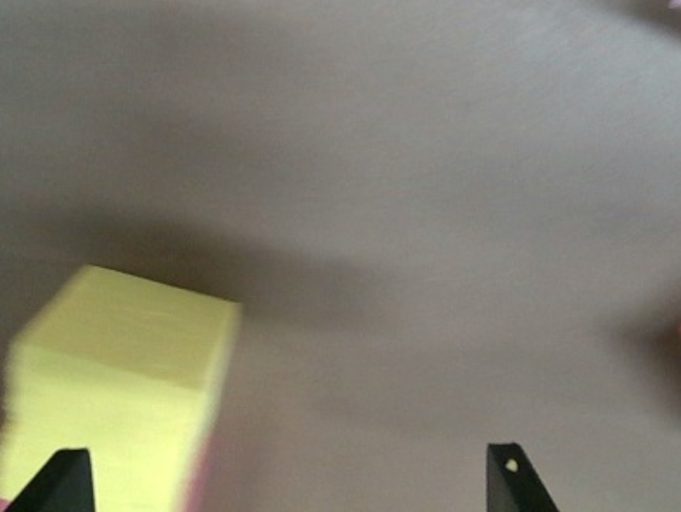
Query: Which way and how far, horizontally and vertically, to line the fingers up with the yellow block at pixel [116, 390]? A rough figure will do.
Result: Move the gripper 2 inches to the left and 0 inches up.
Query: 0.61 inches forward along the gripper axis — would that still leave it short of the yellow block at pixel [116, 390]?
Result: yep
